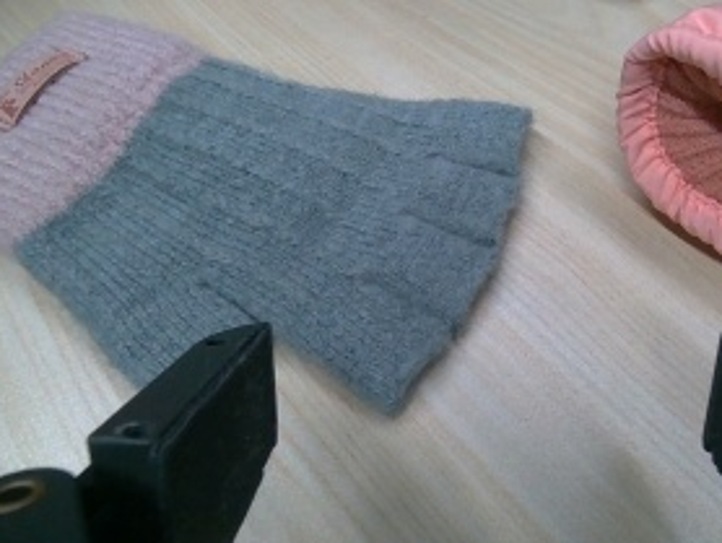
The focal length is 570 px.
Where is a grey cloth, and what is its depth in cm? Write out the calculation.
Pixel: (297, 206)
Edge pixels: (70, 205), (489, 270)
Apparent size = √((489 − 70)² + (270 − 205)²) = 424 px
Real size ≈ 11.2 cm
Depth = focal length × real size / apparent size = 570 × 11.2 / 424 = 15.1 cm
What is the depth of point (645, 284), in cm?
14.2
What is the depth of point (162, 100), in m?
0.161
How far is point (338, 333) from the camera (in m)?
0.134
